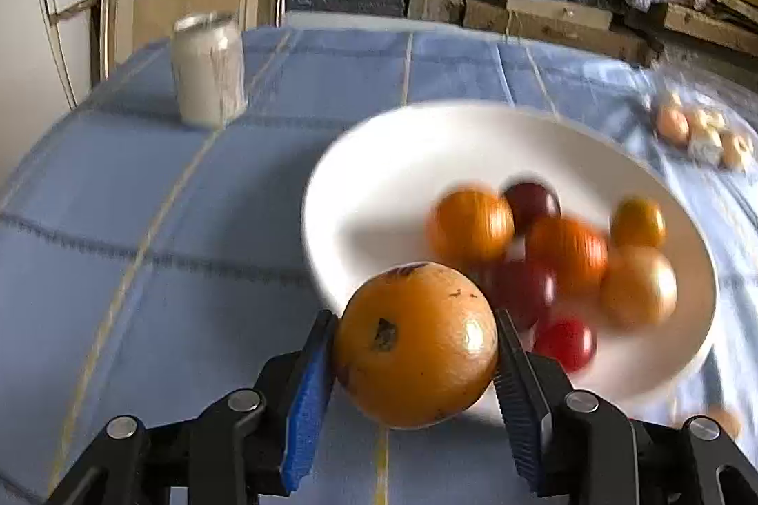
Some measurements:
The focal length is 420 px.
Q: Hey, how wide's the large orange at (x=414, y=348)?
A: 1.6 inches
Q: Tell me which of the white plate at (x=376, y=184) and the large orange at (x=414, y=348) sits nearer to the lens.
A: The large orange
